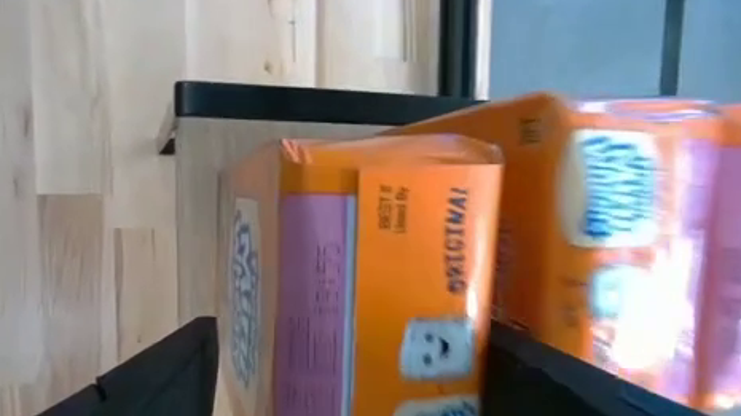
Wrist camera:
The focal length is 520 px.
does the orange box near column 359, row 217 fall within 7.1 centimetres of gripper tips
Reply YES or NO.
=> YES
